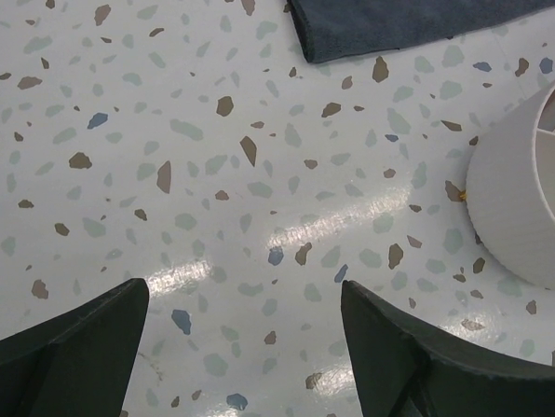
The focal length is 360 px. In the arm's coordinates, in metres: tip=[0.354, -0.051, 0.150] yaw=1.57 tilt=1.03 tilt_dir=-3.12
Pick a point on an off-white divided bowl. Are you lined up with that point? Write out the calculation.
Off-white divided bowl: pixel (510, 179)
Spot straight below the gripper: (255, 291)
Gap right in the image ≈ 0.159 m
Gap up in the image ≈ 0.066 m
Image right, in the arm's axes = (cos(yaw), sin(yaw)) = (cos(1.57), sin(1.57)) = (0.001, 1.000)
Image up, in the arm's axes = (-sin(yaw), cos(yaw)) = (-1.000, 0.001)
Move = gap right · image right + gap up · image up = 0.159 · (0.001, 1.000) + 0.066 · (-1.000, 0.001) = (-0.066, 0.159) m
Goal = tip + move = (0.354, -0.051) + (-0.066, 0.159) = (0.288, 0.108) m
Distance to move = √((-0.066)² + 0.159²) = 0.172 m
Lined up (within 0.02 m)? 0.172 ≥ 0.02, so no
